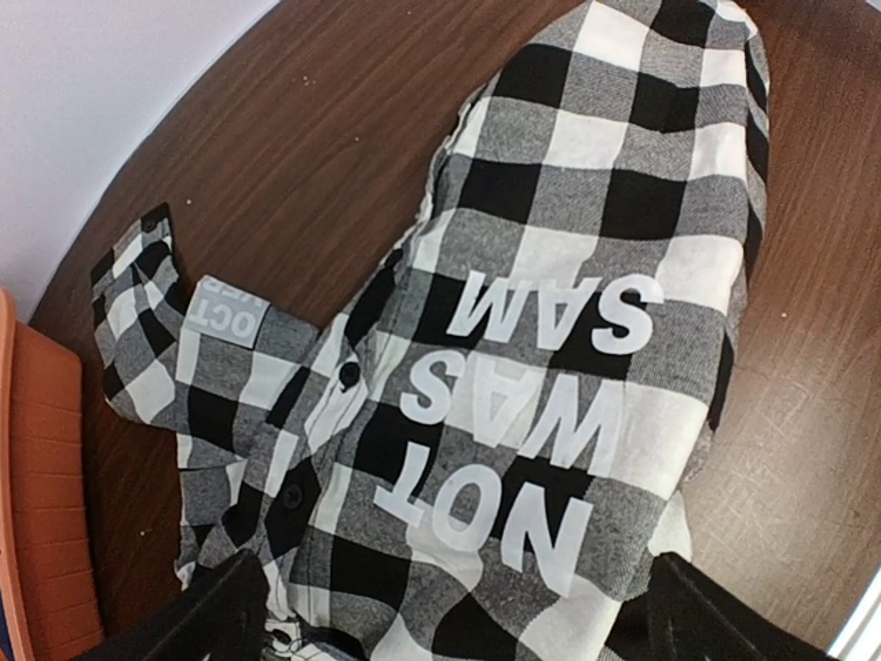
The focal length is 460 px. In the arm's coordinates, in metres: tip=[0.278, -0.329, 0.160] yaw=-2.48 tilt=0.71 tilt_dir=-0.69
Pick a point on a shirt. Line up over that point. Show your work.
Shirt: pixel (448, 468)
Going straight down, the gripper lands at: (493, 536)
Offset right in the image ≈ -0.022 m
Offset up in the image ≈ 0.026 m
Image right, in the arm's axes = (cos(yaw), sin(yaw)) = (cos(-2.48), sin(-2.48)) = (-0.789, -0.614)
Image up, in the arm's axes = (-sin(yaw), cos(yaw)) = (0.614, -0.789)
Move = offset right · image right + offset up · image up = -0.022 · (-0.789, -0.614) + 0.026 · (0.614, -0.789) = (0.033, -0.007) m
Target = tip + move = (0.278, -0.329) + (0.033, -0.007) = (0.311, -0.336) m
Length of the move = √(0.033² + (-0.007)²) = 0.034 m
Lined up before moving (within 0.02 m)? 0.034 ≥ 0.02, so no
